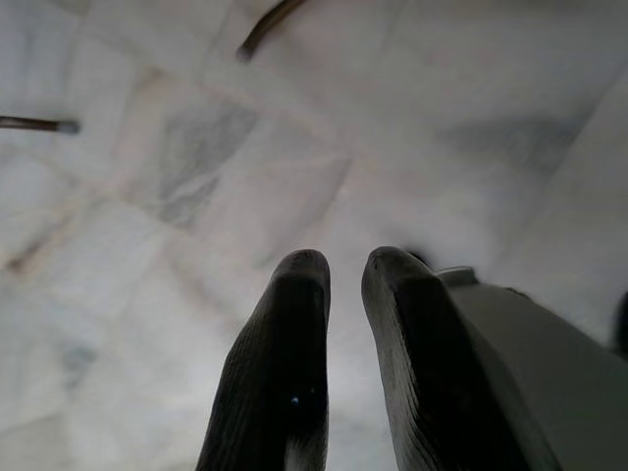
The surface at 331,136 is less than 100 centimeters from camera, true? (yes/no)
Yes
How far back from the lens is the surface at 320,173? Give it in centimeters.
67.0 centimeters
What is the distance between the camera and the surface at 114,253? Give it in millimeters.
787 millimeters
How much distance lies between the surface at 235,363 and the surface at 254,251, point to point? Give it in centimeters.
64.1 centimeters
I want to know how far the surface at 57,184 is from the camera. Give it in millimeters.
821 millimeters
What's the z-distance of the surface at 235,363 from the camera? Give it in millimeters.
66 millimeters
